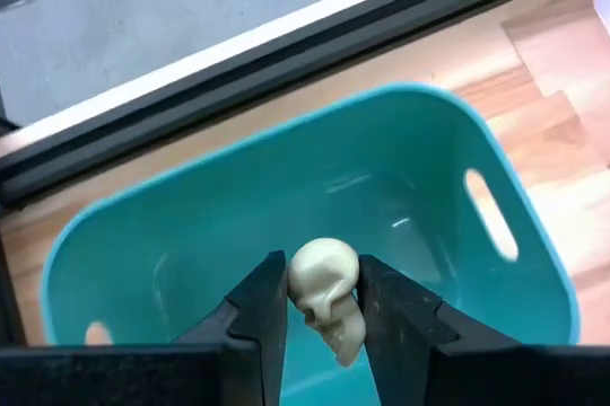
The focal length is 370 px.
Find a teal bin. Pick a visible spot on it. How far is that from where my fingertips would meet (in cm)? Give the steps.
Where the fingertips would meet: at (324, 270), depth: about 11.0 cm
Teal bin: at (350, 175), depth: about 17.1 cm
Ahead = object depth - fingertip depth = 17.1 - 11.0 = 6.1 cm
Right of the fingertips: about 1.8 cm
Down from the fingertips: about -3.3 cm
Straight-line distance = sqrt(ahead^2 + right^2 + down^2) = sqrt(6.1^2 + 1.8^2 + (-3.3)^2) = 7.2 cm
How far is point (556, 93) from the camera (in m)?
0.171
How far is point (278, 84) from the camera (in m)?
0.173
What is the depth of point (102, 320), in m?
0.136
